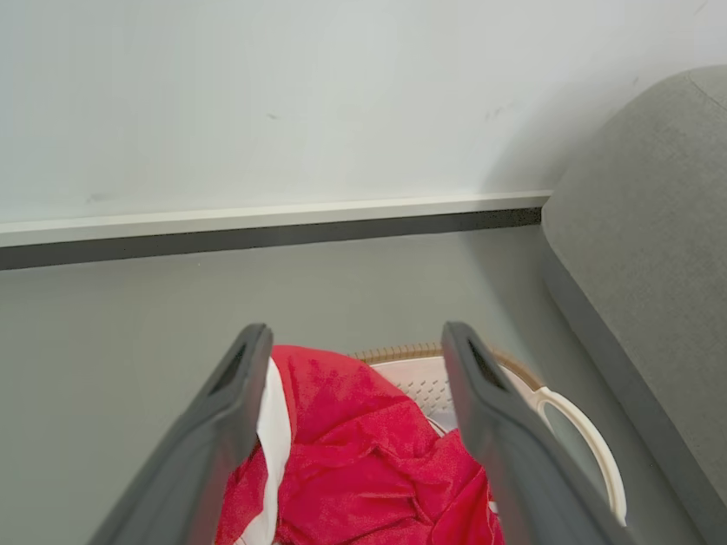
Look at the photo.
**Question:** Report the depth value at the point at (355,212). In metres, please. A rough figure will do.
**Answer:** Estimated at 0.61 m.

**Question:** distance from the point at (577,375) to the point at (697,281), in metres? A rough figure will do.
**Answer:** I get 0.22 m.

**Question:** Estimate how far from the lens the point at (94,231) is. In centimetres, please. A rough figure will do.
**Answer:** I'd estimate 51 cm.

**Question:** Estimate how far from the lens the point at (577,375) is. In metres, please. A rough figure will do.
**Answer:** Depth: 0.56 m.

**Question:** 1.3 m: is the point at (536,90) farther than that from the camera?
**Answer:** No.

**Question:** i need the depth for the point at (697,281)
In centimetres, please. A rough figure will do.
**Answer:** That's 39 cm.

